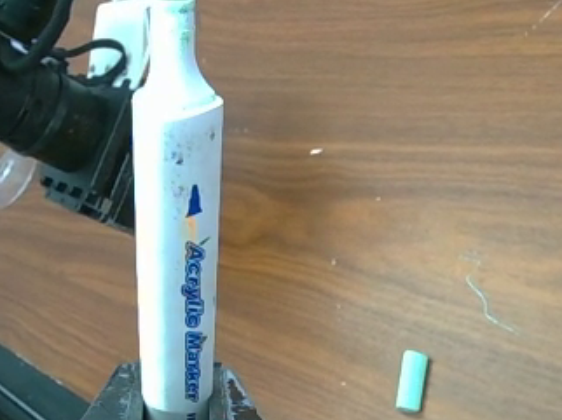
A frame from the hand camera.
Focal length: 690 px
As far as I can tell, the surface at 222,312 is 46.1 cm from the camera.
Of the surface at 550,325 and the surface at 480,124, the shallower in depth is the surface at 550,325.
The actual distance between the surface at 480,124 and the surface at 452,260 is close to 8.5 cm.
The distance between the camera and the surface at 458,281 comes out to 38.2 cm.
The actual distance between the surface at 222,312 and the surface at 458,281 is close to 15.8 cm.
Seen from the camera, the surface at 147,6 lies at a depth of 44.7 cm.
